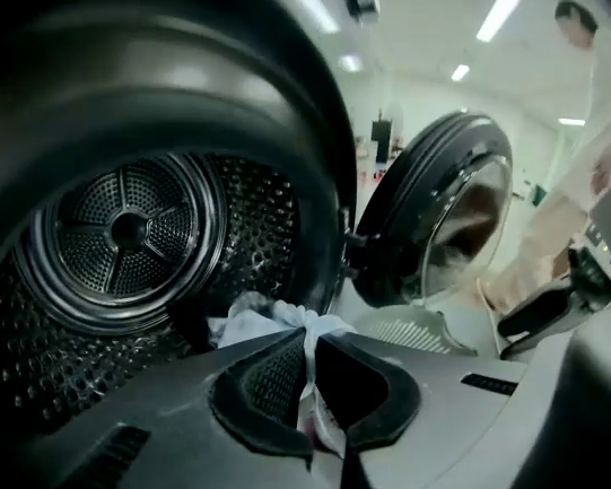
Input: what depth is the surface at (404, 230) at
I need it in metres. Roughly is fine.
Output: About 0.21 m.
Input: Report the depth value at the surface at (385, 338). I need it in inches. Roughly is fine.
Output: About 17 in.
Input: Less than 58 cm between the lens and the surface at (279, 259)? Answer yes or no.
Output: Yes.
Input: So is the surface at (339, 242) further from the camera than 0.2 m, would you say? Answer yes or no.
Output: Yes.
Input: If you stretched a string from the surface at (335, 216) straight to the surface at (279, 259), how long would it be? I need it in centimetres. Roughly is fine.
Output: About 25 cm.
